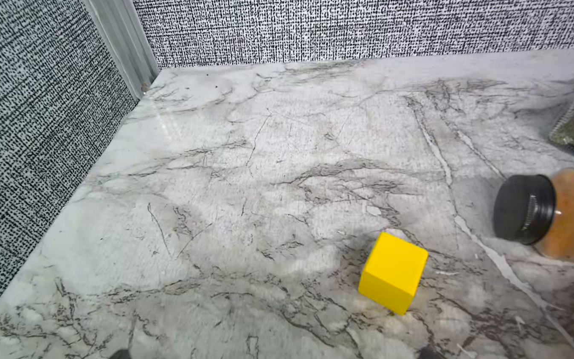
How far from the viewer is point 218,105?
1.116ft

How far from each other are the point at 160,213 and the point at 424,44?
0.39 m

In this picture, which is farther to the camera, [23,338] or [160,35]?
[160,35]

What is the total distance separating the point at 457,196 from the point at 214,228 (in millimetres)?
193

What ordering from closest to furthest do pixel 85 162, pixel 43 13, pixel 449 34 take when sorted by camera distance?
pixel 43 13, pixel 85 162, pixel 449 34

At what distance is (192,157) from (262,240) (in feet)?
0.39

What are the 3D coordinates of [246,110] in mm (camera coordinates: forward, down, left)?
(329, -73, 46)

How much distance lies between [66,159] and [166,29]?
213 mm

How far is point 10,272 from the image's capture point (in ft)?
0.87

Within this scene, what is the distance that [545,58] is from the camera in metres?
0.35

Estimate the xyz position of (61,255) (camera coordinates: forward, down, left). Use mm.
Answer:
(217, 59, 185)

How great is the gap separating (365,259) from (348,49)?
0.31 meters

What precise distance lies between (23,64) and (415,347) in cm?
41.5

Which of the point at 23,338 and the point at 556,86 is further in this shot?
the point at 556,86

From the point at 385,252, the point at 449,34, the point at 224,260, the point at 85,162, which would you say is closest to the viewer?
the point at 385,252

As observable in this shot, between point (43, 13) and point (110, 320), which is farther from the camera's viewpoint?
point (43, 13)

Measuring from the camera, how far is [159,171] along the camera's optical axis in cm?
27.3

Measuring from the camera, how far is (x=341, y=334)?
17.0cm

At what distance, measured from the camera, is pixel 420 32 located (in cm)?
39.9

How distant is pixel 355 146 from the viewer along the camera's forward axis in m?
0.28

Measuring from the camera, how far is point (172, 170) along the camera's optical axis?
272 mm

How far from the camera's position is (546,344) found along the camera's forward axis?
162mm

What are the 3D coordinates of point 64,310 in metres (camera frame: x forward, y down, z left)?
(0.187, 0.088, 0.159)
